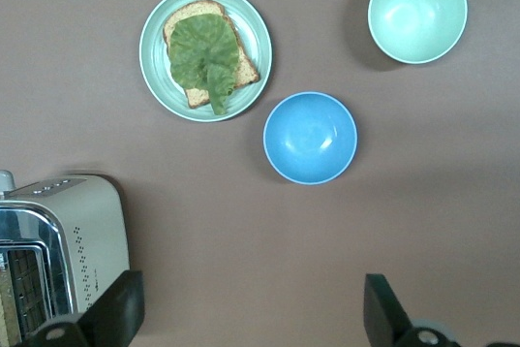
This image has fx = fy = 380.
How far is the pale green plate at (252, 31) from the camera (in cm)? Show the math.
True span ≈ 19.9 cm
Edges: (139, 53), (271, 53)
Span in pixels = 271 - 139 = 132 px
Distance from the camera = focal length · true span / span in pixels = 380 · 19.9 / 132 = 57.3 cm
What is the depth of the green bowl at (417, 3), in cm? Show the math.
True span ≈ 13.4 cm
Edges: (368, 12), (467, 12)
Span in pixels = 467 - 368 = 99 px
Distance from the camera = focal length · true span / span in pixels = 380 · 13.4 / 99 = 51.4 cm
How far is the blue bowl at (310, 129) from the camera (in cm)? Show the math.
True span ≈ 13.6 cm
Edges: (310, 91), (310, 184)
Span in pixels = 184 - 91 = 93 px
Distance from the camera = focal length · true span / span in pixels = 380 · 13.6 / 93 = 55.6 cm
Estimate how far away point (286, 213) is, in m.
0.62
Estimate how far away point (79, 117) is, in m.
0.60
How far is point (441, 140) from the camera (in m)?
0.59
